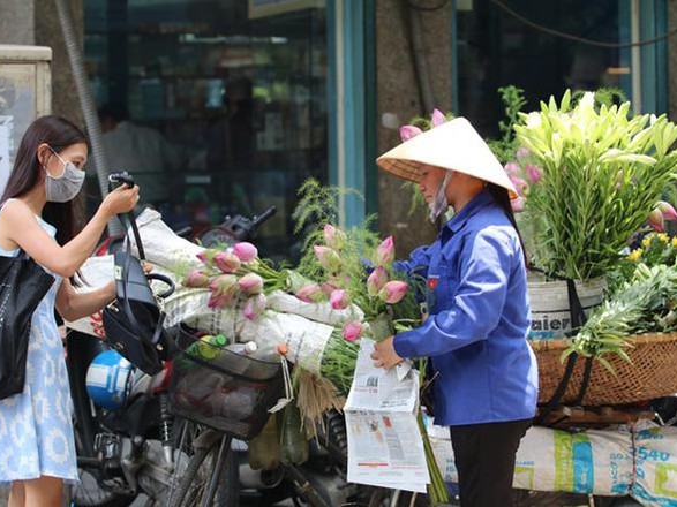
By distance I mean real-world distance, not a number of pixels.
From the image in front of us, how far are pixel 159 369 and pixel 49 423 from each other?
50cm

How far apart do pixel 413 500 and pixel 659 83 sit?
8.64 meters

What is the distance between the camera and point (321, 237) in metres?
9.89

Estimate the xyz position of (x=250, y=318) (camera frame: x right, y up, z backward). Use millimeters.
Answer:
(-306, -228, -9875)

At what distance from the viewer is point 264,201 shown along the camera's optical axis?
56.8 feet

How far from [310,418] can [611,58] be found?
8651 millimetres

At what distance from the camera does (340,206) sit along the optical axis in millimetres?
17000

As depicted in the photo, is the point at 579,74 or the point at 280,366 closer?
the point at 280,366

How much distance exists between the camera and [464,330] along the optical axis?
27.9 feet

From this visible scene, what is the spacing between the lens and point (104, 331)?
10694 millimetres

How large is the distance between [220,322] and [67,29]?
5.19m

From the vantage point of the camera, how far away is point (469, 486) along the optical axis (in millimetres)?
9071

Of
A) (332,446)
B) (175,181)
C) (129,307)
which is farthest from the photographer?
(175,181)

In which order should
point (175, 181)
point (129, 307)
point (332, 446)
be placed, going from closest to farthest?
1. point (129, 307)
2. point (332, 446)
3. point (175, 181)

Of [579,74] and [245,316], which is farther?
[579,74]

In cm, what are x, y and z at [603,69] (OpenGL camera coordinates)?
(172, 119, -1835)

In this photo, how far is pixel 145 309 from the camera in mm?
9374

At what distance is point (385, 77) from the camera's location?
675 inches

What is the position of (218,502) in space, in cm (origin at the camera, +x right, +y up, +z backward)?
(-46, -97, -1092)

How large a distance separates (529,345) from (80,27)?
23.1 feet

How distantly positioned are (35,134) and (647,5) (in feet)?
30.6

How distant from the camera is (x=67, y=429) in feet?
31.2
